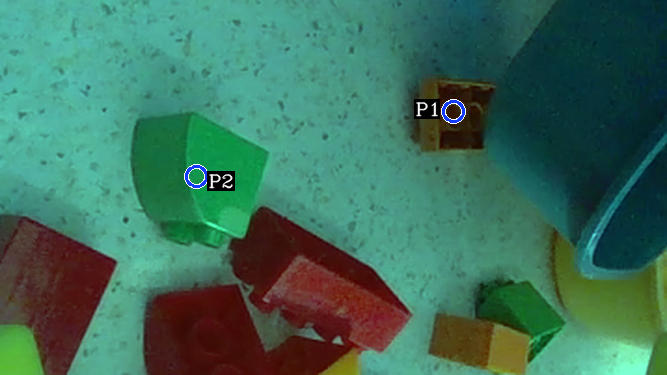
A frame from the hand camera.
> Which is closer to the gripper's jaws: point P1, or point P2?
point P2
